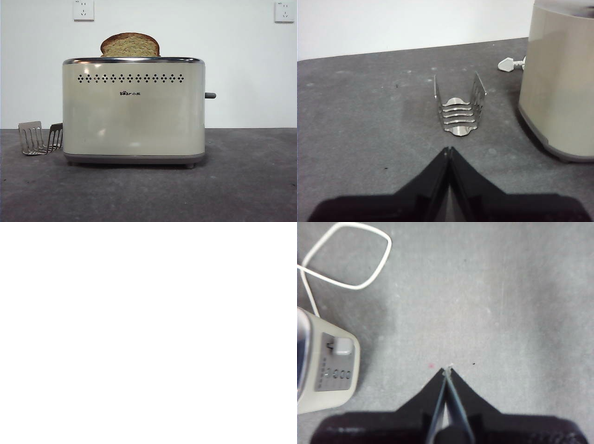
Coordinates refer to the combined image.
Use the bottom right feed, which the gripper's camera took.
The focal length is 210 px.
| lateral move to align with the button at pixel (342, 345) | 16.1 cm left |
